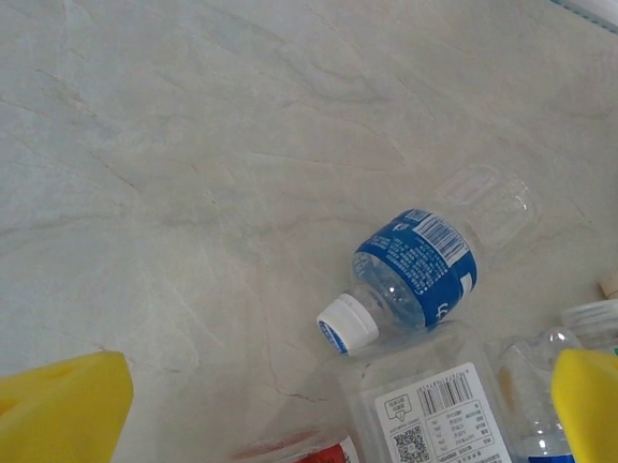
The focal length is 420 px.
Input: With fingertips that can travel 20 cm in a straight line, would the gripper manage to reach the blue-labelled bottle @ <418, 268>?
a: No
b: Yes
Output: b
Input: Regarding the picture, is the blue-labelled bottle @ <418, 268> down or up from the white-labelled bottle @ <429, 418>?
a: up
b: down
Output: a
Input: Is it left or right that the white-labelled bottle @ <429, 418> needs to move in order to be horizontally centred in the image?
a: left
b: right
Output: a
